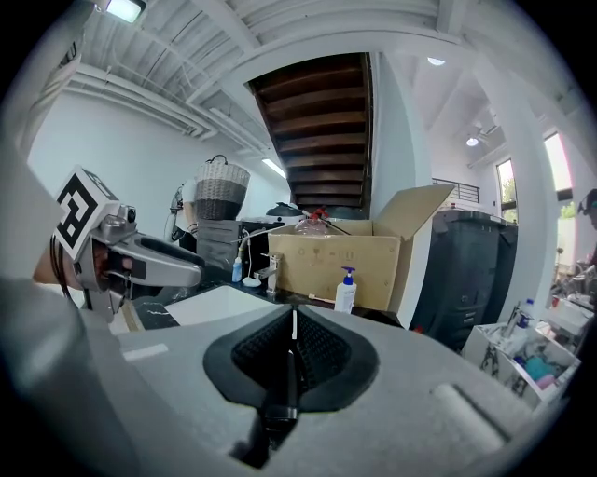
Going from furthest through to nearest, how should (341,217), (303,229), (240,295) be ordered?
1. (341,217)
2. (303,229)
3. (240,295)

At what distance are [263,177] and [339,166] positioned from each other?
2096 mm

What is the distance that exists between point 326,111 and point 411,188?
1.42m

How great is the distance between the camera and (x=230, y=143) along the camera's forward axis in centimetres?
243.0

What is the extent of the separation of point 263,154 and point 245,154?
16.04 inches

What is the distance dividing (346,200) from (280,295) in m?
2.19

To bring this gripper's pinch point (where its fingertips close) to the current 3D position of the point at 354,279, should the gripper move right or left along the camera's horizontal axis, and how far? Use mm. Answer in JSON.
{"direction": "right", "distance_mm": 219}

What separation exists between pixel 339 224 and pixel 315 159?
4.425 feet

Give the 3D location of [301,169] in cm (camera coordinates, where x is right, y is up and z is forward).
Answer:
(9.8, 105.5, 210.4)

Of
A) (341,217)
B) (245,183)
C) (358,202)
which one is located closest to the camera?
(245,183)

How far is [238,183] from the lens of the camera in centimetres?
96.6

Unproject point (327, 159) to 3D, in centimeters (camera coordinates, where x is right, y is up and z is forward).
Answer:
(45.3, 106.8, 181.3)

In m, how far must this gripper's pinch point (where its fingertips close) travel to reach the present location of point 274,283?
0.49

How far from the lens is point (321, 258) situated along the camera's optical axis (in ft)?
1.69

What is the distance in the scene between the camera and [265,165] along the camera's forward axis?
129.96 inches

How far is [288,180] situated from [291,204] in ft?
2.07

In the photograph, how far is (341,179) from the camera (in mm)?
1967

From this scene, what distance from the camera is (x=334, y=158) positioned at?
177.8 centimetres

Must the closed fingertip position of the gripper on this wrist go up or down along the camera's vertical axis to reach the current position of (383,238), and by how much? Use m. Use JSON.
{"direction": "up", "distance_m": 0.046}

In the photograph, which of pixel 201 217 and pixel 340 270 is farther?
pixel 201 217

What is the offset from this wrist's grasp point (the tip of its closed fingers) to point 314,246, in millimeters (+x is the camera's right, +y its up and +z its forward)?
(79, 13, 414)

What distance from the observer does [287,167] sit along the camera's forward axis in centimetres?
207.1

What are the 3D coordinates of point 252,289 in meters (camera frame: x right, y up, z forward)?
(-0.191, -0.237, 0.587)

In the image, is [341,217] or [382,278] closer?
[382,278]

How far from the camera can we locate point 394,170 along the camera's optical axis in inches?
36.59

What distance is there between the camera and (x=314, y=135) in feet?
5.34
